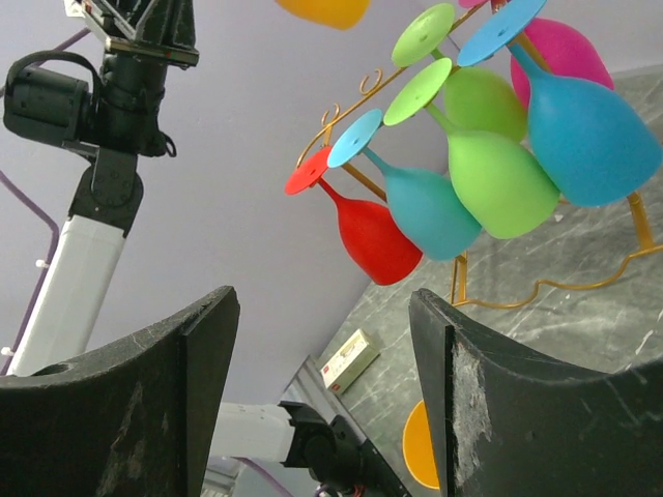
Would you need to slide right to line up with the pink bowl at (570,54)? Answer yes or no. yes
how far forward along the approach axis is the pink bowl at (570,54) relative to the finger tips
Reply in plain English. 11.5 in along the approach axis.
